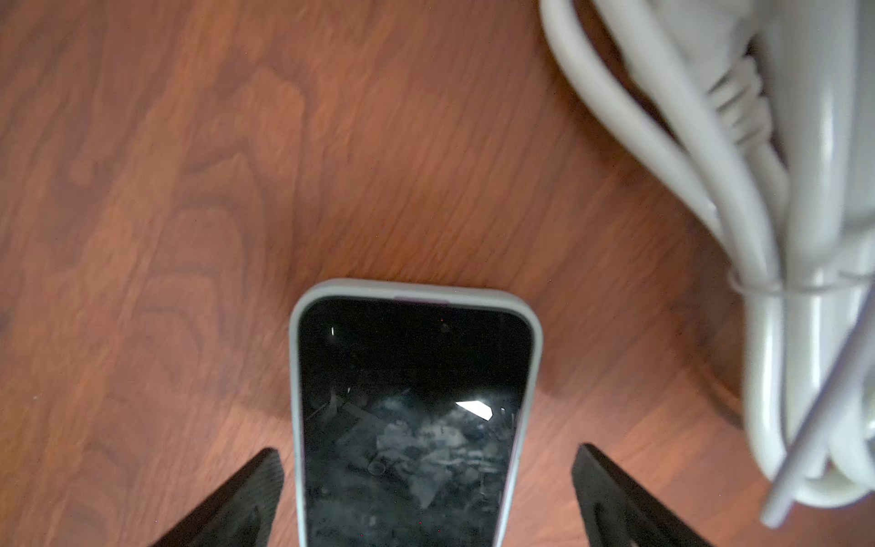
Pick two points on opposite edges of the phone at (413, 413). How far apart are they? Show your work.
Actual span: about 7.6 cm
Edges: (292, 413), (528, 413)
Span in the image = 528 - 292 = 236 px
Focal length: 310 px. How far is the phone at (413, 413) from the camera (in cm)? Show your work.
Depth = focal length * actual span / span in the image = 310 * 7.6 / 236 = 10.0 cm
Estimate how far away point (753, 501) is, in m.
0.13
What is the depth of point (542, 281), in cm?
9.9
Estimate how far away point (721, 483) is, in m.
0.13
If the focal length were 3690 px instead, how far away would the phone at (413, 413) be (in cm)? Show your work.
Depth = focal length * actual span / span in the image = 3690 * 7.6 / 236 = 118.8 cm
